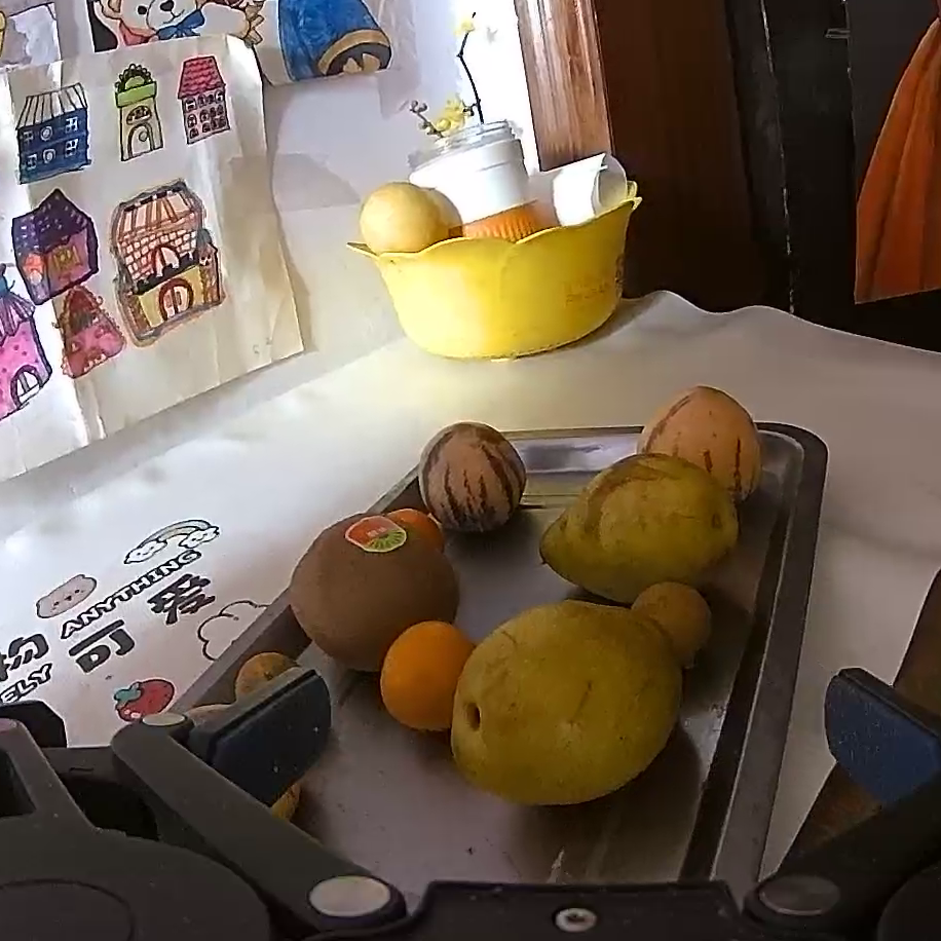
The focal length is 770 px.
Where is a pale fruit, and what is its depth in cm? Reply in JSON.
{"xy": [565, 703], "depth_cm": 17.6}
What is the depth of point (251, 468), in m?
0.45
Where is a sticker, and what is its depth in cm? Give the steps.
Location: (376, 535)
Edge pixels: (345, 534), (408, 534)
Span in the image = 408 - 345 = 63 px
True span: about 2.2 cm
Depth = focal length * true span / span in the image = 770 * 2.2 / 63 = 26.9 cm
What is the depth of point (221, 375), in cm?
51.3
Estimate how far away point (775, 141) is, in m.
0.71
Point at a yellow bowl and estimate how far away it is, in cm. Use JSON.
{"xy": [467, 294], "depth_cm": 48.4}
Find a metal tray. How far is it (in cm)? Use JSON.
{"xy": [388, 799], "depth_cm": 21.4}
